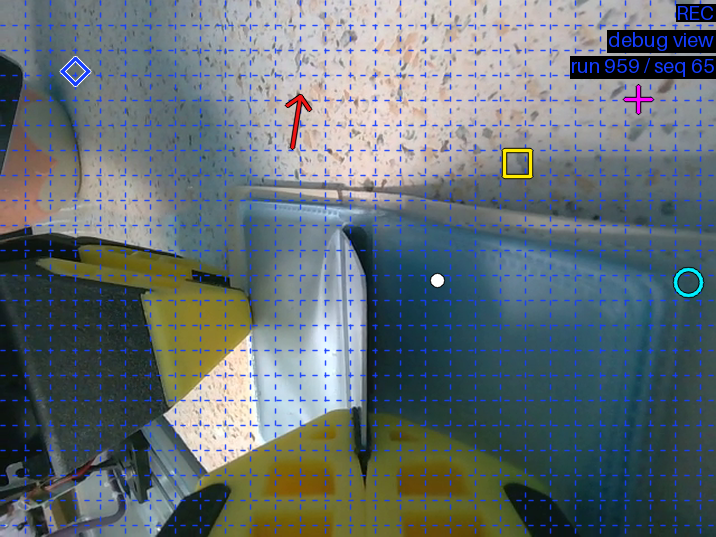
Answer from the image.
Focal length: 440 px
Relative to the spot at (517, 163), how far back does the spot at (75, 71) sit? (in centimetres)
Looks like 19.1cm.

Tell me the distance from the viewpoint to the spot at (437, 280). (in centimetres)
Somewhere near 10.0cm.

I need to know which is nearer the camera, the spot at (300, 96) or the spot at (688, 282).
The closer one is the spot at (688, 282).

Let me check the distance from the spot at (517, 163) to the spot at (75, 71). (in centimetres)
Straight line: 30.5cm.

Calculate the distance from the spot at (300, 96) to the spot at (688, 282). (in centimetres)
Roughly 10.4cm in a straight line.

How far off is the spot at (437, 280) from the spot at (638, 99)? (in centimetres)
Best guess: 5.0cm.

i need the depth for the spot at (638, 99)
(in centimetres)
Somewhere near 6.9cm.

